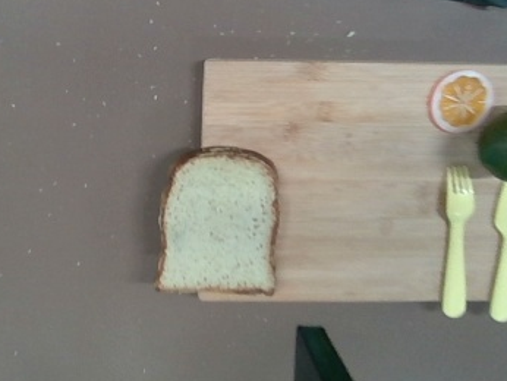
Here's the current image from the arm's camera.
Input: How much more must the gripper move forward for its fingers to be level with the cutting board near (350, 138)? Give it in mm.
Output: 359 mm
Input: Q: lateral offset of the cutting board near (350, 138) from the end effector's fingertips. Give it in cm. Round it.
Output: right: 18 cm
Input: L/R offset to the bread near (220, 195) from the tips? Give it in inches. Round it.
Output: right: 2 in
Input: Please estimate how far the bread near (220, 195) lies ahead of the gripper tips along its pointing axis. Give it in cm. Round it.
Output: 35 cm
